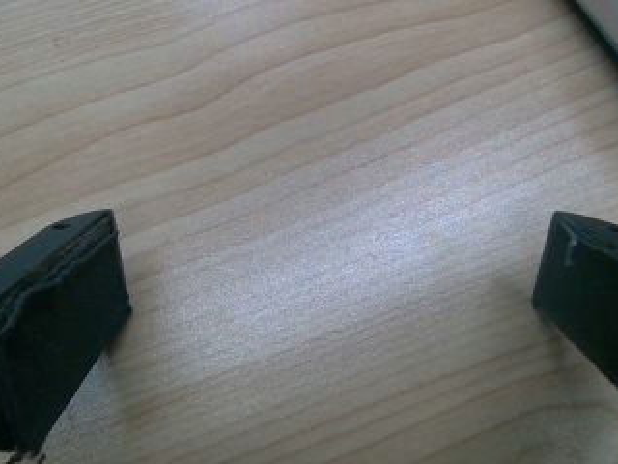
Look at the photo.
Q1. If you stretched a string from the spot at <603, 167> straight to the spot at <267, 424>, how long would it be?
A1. Looks like 11.1cm.

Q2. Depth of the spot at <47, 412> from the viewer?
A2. Around 6.3cm.

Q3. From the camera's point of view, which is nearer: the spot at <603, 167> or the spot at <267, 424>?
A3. The spot at <267, 424> is closest.

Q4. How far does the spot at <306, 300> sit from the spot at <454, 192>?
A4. About 4.9cm.

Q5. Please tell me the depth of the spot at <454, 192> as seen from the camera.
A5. Somewhere near 11.1cm.

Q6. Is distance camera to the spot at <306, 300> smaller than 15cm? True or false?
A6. true

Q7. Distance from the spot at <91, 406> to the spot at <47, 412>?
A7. approx 2.9cm

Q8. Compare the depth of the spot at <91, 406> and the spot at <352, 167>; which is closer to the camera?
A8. Going with the spot at <91, 406>.

